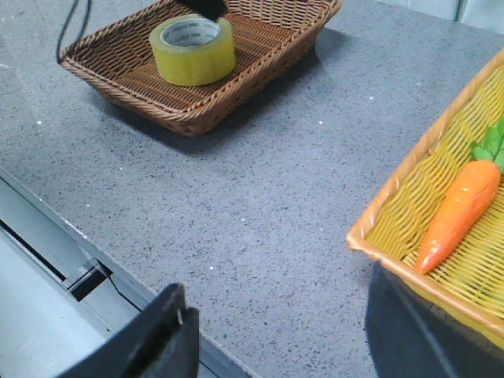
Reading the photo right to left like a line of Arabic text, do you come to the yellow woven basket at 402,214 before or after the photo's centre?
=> before
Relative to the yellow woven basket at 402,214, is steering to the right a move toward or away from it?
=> toward
